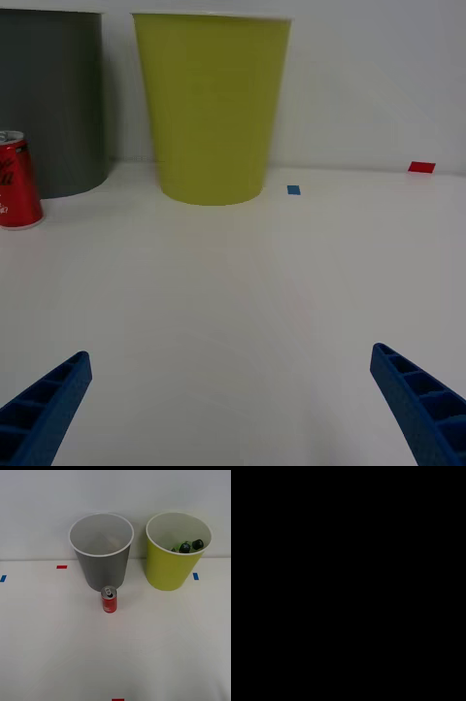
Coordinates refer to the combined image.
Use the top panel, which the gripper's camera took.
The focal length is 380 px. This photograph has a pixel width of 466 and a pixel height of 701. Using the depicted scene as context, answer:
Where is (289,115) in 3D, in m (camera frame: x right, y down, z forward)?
(0.096, -0.198, 0.654)

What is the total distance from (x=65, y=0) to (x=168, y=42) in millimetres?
258

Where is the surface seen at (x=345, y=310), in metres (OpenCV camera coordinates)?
(0.104, 0.071, 0.348)

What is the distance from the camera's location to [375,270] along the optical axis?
408mm

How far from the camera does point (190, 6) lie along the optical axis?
574 millimetres

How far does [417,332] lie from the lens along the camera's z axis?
0.32 m

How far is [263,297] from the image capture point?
36.0cm

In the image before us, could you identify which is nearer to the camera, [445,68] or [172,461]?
[172,461]

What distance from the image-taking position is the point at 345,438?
0.773 ft

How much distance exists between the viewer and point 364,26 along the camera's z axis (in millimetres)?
585

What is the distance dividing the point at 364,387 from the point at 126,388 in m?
0.17

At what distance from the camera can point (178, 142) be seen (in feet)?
1.63

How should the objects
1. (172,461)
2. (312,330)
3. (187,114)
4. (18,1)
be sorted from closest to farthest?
(172,461) → (312,330) → (187,114) → (18,1)

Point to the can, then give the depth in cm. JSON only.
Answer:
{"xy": [18, 181], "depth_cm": 43.0}

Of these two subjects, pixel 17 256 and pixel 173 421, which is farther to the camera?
pixel 17 256

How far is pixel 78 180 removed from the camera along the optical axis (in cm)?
54.5

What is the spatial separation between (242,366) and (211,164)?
29.5cm

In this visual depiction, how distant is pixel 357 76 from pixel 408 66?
79 mm
